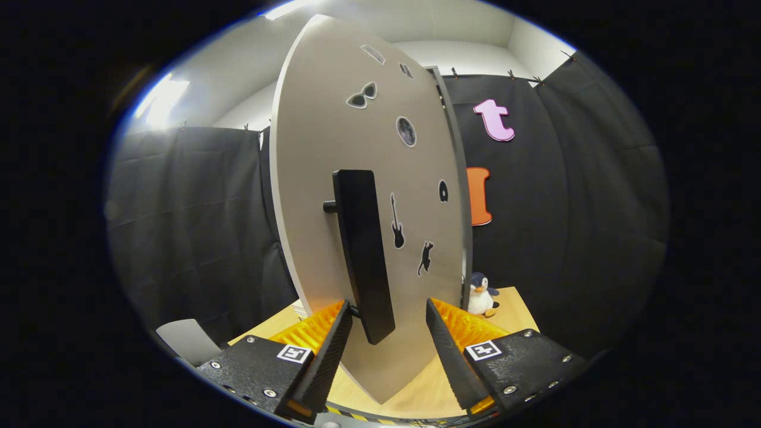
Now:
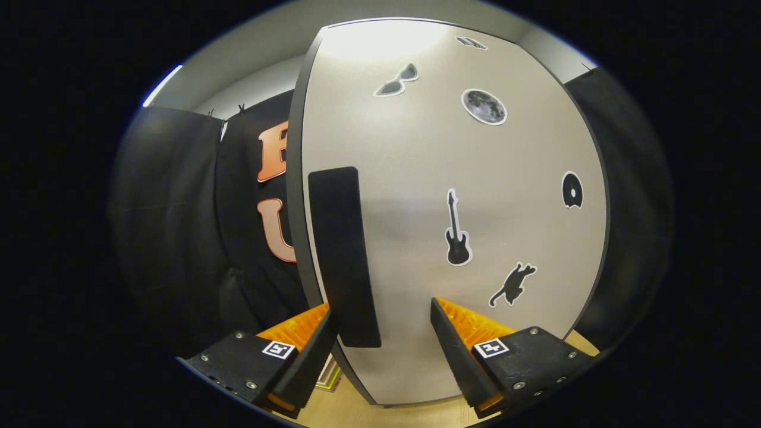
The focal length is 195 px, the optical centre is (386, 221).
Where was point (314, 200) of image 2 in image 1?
moved
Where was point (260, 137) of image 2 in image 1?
hidden
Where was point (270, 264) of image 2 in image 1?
hidden
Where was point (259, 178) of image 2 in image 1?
hidden
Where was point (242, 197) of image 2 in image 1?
hidden
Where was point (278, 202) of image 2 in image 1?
hidden
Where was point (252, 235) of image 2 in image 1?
hidden
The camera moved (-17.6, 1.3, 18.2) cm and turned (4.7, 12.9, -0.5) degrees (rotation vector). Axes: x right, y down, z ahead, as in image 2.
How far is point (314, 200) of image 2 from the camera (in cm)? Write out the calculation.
In image 1: it moved, so can't triangulate
Estimated depth ~ 10.1 cm
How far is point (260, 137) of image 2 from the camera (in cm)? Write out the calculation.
In image 1: hidden, so can't triangulate
Estimated depth ~ 68.8 cm
